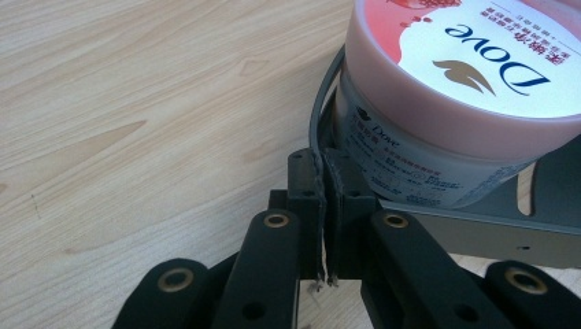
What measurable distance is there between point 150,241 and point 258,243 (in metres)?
0.093

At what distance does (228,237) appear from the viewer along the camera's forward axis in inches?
5.36

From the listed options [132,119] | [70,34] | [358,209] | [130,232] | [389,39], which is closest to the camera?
[358,209]

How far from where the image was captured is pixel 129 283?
0.125 metres

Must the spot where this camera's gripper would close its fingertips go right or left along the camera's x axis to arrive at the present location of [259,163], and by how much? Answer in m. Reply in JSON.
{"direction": "left", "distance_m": 0.026}

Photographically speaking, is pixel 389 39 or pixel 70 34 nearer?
pixel 389 39

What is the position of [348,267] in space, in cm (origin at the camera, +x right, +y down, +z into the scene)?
(1.6, 2.8, 7.9)

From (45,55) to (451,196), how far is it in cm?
24.7

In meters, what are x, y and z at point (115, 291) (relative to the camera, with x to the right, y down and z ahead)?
(-0.073, 0.053, 0.123)

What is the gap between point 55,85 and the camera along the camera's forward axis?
180 millimetres

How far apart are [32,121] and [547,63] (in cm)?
23.8

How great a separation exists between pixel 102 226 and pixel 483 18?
0.179m

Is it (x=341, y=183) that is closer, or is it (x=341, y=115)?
(x=341, y=183)

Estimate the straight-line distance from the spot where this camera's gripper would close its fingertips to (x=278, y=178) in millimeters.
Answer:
43

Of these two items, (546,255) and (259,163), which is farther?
(259,163)

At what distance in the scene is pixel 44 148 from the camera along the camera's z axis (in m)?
0.157

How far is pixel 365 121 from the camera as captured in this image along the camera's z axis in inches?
4.30

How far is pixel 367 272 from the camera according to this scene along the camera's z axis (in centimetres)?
7.4

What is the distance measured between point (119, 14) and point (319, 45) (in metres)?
0.149

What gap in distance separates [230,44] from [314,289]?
163 mm

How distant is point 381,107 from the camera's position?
0.100m

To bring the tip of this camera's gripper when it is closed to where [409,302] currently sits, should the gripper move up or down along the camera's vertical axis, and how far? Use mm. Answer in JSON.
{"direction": "down", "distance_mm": 17}

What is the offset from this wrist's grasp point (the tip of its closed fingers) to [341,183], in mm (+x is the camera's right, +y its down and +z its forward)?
(4, -1, -31)

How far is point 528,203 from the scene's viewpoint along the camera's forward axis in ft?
0.482

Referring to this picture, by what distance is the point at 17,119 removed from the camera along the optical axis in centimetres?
16.6

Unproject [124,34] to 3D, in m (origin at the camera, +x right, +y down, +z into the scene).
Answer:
(-0.115, -0.090, 0.205)

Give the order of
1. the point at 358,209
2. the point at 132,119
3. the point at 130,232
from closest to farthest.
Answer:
the point at 358,209 < the point at 130,232 < the point at 132,119
